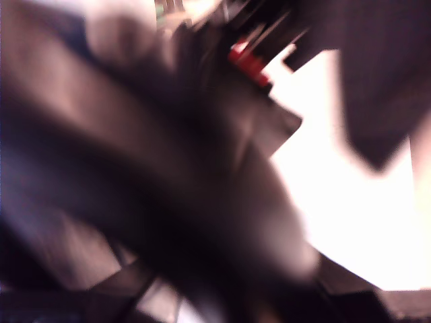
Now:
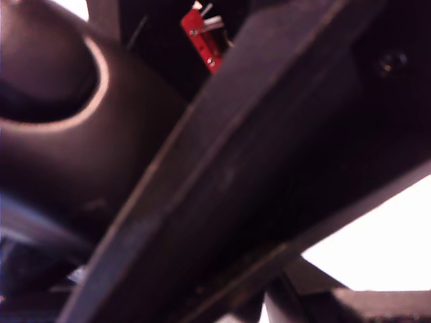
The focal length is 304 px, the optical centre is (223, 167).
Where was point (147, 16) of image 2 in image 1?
moved
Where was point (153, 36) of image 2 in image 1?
moved
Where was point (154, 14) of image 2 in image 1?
moved
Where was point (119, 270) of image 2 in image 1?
on the gripper
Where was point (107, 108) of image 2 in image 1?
moved
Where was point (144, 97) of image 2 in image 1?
moved
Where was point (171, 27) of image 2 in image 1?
moved
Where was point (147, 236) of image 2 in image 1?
on the gripper
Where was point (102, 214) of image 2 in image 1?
on the gripper
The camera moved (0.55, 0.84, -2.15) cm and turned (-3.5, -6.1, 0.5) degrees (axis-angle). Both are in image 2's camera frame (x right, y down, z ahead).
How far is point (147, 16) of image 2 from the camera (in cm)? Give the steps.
Match in image 1: it moved, so can't triangulate
Depth ≈ 8.3 cm
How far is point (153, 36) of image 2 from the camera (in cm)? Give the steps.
Match in image 1: it moved, so can't triangulate
Depth ≈ 8.4 cm
